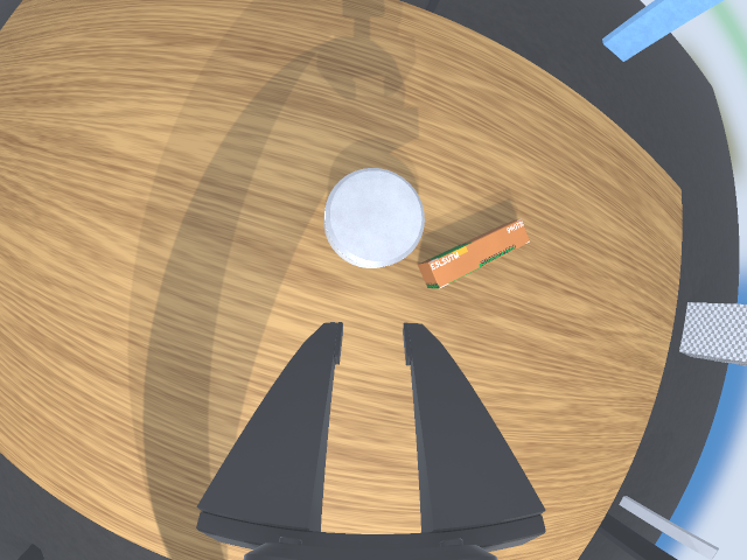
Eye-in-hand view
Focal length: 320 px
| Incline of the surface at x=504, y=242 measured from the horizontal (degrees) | 0 |
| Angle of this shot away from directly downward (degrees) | 11 |
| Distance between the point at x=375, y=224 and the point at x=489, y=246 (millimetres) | 109 |
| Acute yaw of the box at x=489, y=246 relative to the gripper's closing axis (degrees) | 25 |
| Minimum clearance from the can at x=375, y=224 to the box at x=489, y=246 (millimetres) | 17 |
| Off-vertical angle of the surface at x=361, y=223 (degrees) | 90 |
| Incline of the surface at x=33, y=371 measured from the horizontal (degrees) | 0 |
